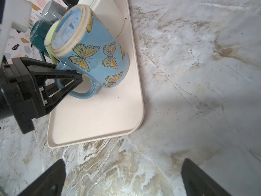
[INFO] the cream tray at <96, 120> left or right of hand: Left
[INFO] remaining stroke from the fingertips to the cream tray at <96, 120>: 13.8 cm
